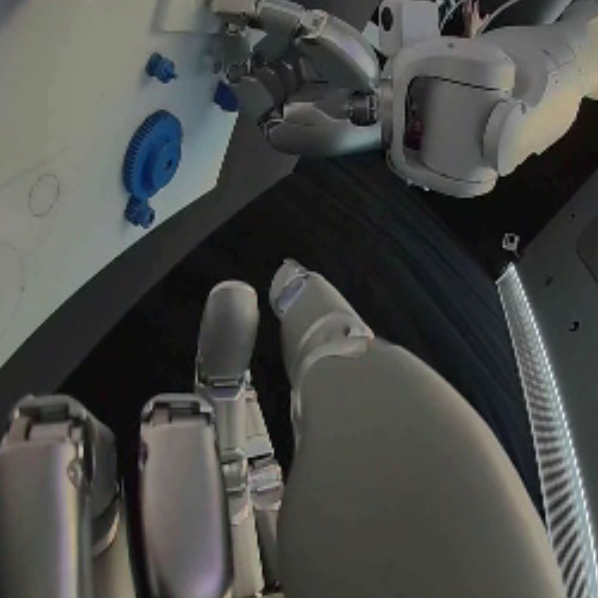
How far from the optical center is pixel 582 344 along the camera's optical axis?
4.625ft

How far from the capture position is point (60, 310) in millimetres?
223

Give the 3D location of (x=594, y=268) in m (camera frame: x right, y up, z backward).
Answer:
(1.970, 0.306, -1.651)

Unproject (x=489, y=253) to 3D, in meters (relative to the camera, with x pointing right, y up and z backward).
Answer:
(1.690, 0.403, -2.623)

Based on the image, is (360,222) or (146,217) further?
(360,222)

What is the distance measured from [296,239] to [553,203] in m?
2.73

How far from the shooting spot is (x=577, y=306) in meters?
1.61

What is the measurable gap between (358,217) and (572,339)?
1397 millimetres

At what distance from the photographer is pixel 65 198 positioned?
0.18 meters

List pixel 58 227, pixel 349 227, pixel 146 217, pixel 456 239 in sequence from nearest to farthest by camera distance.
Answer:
1. pixel 58 227
2. pixel 146 217
3. pixel 349 227
4. pixel 456 239

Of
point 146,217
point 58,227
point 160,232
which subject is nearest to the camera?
point 58,227

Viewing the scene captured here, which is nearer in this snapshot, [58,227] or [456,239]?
[58,227]

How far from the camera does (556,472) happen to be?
109.2cm

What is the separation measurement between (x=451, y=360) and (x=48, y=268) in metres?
1.46

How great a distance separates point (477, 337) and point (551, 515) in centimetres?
89.4

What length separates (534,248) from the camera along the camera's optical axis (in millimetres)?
2454

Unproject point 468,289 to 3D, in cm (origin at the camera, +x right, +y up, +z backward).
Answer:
(114.9, 9.7, -204.3)

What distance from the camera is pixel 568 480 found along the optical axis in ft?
3.34

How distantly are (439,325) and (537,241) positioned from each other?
1.87 metres

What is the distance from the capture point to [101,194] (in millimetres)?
210

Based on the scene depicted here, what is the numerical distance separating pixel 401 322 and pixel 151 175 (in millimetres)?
1196

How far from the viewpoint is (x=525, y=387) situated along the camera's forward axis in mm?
1618

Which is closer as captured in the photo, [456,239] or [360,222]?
[360,222]
